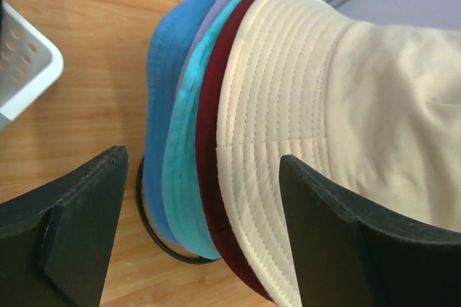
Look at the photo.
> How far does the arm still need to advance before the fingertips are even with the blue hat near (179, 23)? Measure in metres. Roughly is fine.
Roughly 0.11 m.
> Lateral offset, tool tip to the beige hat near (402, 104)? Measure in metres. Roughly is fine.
Right 0.10 m.
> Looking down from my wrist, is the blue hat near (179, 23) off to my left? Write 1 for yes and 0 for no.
1
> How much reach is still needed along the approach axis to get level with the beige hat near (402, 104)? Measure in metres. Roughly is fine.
Roughly 0.03 m.
